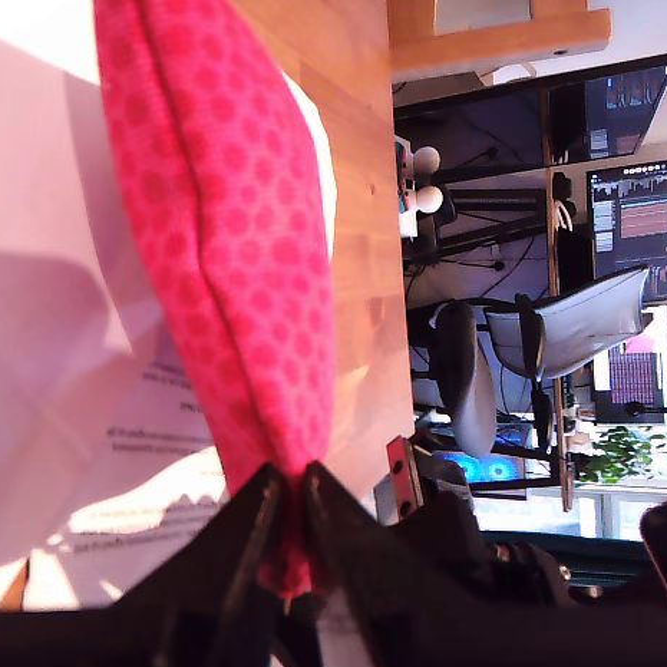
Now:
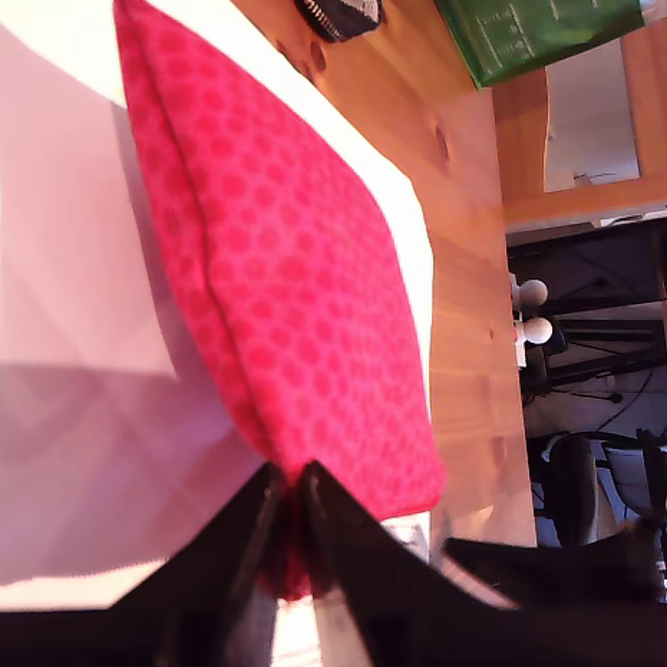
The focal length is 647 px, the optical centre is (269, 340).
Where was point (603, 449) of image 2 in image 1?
[484, 314]
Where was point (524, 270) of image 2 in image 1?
[418, 137]
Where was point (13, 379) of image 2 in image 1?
out of view
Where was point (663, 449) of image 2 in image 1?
[537, 312]
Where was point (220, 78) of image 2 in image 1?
moved
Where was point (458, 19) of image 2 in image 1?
out of view
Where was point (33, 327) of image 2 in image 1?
out of view
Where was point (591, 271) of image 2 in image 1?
[483, 140]
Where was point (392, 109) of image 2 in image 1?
out of view
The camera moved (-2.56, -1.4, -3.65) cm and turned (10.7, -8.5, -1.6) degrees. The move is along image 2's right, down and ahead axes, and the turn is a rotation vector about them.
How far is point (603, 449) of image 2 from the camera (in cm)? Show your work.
Same point in image 1: (484, 314)
Lens distortion: small
With the camera's turn undone = (484, 314) rotated by (-10.7, 8.5, 1.6) degrees = (599, 446)
Shift in x = 599 − 603 = -4 px, too small to triangulate
Estimated depth ≈ 245.6 cm
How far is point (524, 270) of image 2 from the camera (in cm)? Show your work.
Same point in image 1: (418, 137)
Lens distortion: small
With the camera's turn undone = (418, 137) rotated by (-10.7, 8.5, 1.6) degrees = (519, 263)
Shift in y = 263 − 270 = -7 px, too small to triangulate
Estimated depth ≈ 266.9 cm
